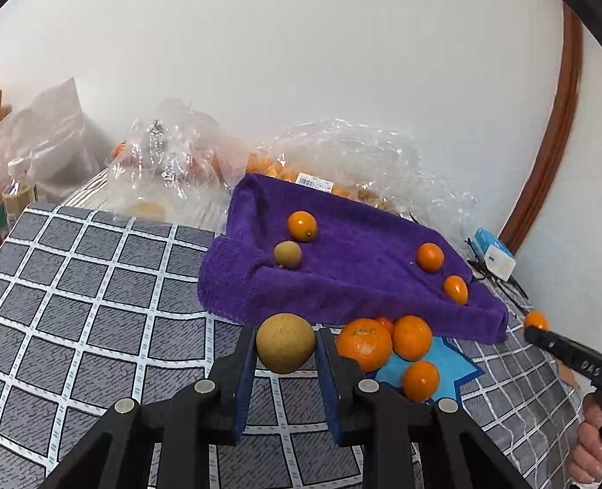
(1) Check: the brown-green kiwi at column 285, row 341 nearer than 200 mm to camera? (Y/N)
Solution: Y
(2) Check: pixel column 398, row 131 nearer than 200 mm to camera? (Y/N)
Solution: N
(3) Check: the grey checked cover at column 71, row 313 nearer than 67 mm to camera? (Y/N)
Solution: N
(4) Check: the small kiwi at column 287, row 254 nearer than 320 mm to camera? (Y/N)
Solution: Y
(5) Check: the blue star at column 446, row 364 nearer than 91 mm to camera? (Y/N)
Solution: N
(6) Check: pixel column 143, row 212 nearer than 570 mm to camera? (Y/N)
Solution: Y
